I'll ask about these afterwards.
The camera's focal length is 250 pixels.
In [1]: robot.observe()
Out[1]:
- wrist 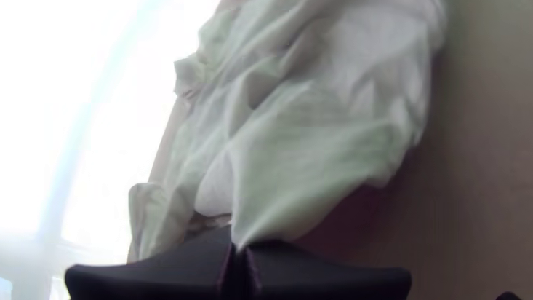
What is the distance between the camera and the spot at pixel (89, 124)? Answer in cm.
49.1
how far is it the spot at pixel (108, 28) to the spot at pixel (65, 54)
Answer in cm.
14.8
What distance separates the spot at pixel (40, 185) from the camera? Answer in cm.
38.4
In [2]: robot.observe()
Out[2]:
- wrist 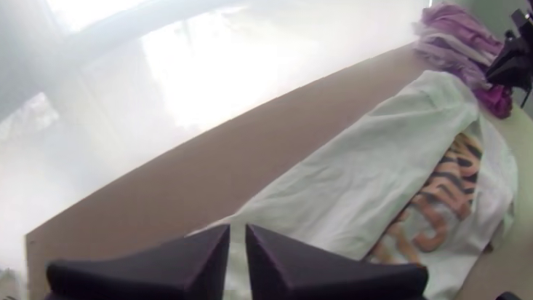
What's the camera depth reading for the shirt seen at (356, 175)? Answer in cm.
31.7
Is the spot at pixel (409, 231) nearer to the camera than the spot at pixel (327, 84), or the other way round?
spot at pixel (409, 231)
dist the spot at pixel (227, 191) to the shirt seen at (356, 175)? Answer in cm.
17.3
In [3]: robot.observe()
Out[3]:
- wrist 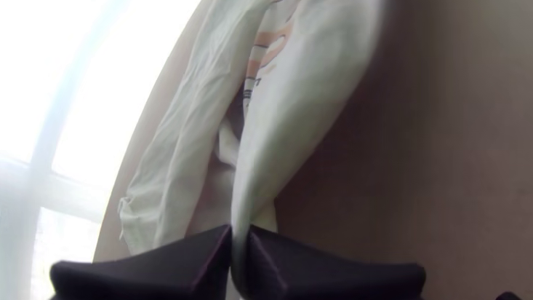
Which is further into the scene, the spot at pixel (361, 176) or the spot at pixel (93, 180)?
spot at pixel (93, 180)
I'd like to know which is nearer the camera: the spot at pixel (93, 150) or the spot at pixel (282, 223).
spot at pixel (282, 223)
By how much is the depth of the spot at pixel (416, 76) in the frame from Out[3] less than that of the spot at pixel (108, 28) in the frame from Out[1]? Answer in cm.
39.6
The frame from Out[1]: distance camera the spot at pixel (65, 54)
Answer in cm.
44.2
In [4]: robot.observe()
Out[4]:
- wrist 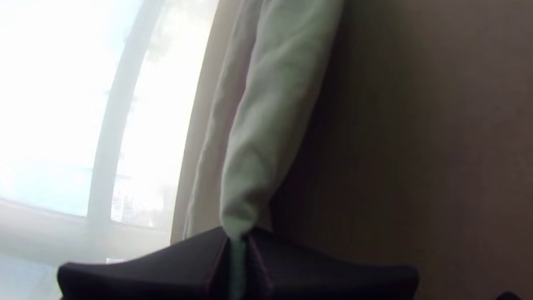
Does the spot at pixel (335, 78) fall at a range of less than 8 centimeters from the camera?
No
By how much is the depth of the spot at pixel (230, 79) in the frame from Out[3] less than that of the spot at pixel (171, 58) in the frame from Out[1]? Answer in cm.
46.4
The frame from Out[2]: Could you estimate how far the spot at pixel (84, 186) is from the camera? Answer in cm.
43.1
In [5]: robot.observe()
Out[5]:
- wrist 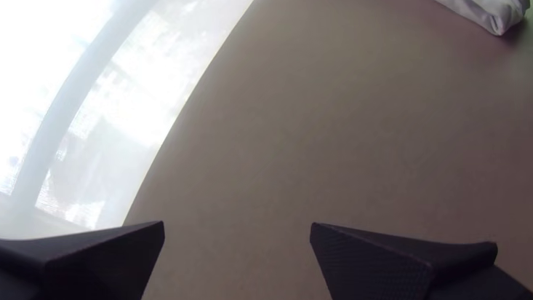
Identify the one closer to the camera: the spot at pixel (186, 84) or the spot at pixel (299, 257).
spot at pixel (299, 257)
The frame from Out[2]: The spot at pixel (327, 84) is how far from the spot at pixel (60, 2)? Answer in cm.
50.4
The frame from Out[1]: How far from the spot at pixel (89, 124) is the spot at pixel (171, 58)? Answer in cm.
30.5
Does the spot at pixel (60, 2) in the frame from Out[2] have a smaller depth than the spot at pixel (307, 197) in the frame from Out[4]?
No
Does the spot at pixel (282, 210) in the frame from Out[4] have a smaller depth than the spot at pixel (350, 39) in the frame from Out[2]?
Yes
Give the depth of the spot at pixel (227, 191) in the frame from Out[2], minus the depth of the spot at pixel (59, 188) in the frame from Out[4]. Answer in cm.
-7.9
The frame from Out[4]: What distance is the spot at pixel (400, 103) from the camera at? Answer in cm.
10.6
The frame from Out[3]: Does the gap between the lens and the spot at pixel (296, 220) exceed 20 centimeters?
No
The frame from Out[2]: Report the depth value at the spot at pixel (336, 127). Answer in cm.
40.0
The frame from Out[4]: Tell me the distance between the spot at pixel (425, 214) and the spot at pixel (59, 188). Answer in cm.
61.2
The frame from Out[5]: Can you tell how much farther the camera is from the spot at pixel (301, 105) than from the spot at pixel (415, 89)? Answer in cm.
6.3
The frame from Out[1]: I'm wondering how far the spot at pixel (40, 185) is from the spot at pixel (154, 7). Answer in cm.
60.4
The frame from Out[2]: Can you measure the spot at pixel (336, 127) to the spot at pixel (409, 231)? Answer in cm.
20.1
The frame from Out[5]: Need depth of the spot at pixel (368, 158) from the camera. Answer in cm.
22.0
